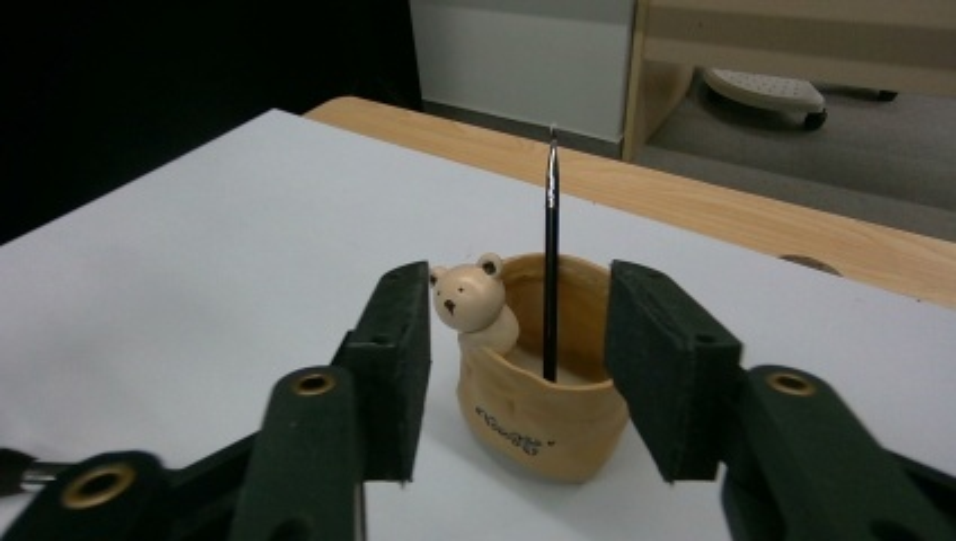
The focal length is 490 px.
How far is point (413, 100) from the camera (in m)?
1.578
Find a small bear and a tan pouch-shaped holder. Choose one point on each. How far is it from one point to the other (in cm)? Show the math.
Small bear: at (472, 309), depth: about 17.6 cm
Tan pouch-shaped holder: at (549, 422), depth: about 18.5 cm
Offset across the image: about 5.2 cm
Depth offset = 18.5 - 17.6 = 0.9 cm
Distance = sqrt(offset across the image^2 + depth offset^2) = sqrt(5.2^2 + 0.9^2) = 5.3 cm
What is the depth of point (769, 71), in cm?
117.5
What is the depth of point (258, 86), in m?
1.147
